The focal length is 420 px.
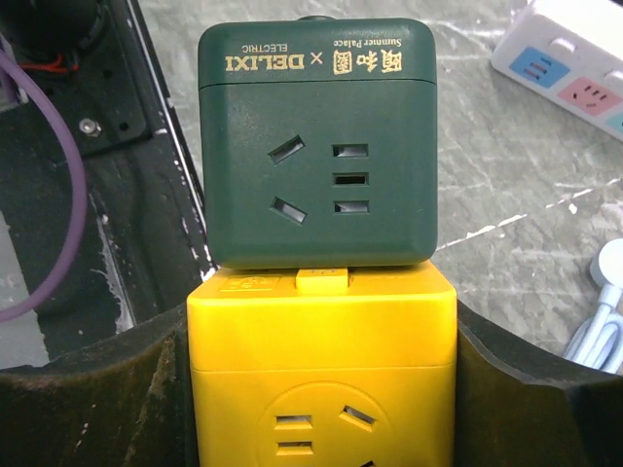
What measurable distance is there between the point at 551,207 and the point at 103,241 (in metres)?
0.322

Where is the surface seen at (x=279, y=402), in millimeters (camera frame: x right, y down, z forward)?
(-7, 36, 91)

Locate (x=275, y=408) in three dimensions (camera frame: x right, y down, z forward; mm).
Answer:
(-7, 37, 91)

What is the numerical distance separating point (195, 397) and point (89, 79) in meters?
0.285

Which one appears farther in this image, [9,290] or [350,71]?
[9,290]

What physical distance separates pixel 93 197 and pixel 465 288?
26.8 cm

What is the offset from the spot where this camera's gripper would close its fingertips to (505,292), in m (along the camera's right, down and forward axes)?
(0.134, 0.025, 0.147)

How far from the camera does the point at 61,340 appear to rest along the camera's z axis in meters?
0.289

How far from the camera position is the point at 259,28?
0.095 metres

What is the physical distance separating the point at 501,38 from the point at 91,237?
0.338 metres

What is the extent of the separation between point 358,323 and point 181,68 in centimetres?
28.9

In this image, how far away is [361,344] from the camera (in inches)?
3.47

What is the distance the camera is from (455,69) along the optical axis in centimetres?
31.7

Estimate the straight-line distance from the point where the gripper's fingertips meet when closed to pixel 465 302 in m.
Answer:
0.183

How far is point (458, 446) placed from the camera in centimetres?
8.9

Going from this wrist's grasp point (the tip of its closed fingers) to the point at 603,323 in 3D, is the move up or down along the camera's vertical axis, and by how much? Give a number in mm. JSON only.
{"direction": "down", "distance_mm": 41}

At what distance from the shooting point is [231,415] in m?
0.093

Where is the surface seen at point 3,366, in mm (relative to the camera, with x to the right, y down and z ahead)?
(-198, 86, 288)

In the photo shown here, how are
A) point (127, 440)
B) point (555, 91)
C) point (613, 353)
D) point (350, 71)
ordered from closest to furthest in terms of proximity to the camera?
point (127, 440) < point (350, 71) < point (613, 353) < point (555, 91)

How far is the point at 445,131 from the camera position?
31.1 cm

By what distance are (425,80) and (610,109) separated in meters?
0.273

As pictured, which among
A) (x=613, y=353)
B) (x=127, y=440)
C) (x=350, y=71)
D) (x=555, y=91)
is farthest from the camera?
(x=555, y=91)

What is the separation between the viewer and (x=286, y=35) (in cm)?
9.4

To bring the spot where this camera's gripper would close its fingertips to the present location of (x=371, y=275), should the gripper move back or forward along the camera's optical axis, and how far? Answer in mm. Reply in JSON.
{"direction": "back", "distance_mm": 49}

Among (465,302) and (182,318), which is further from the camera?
(465,302)

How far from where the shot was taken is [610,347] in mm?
279
